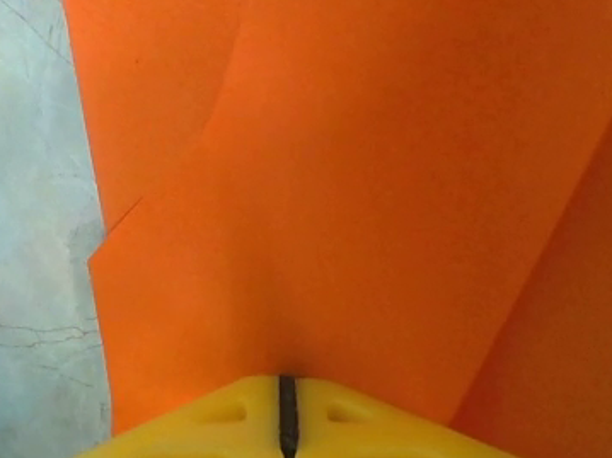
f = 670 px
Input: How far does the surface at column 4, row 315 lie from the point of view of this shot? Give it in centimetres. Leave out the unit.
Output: 12.4
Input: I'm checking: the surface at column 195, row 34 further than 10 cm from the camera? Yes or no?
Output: No
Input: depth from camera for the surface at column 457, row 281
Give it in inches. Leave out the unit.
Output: 2.9
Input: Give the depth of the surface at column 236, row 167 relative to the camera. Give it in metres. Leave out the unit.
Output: 0.080
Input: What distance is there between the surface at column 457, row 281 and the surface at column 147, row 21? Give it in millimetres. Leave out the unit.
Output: 46
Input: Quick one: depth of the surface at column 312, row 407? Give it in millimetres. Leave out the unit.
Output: 82
